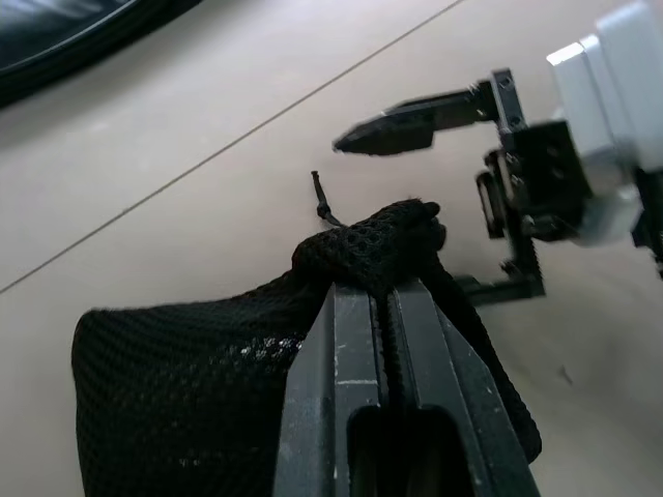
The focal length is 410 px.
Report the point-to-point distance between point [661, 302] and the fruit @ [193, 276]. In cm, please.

No fruit in view.

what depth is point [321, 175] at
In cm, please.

23.0

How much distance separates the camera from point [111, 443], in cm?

11.2

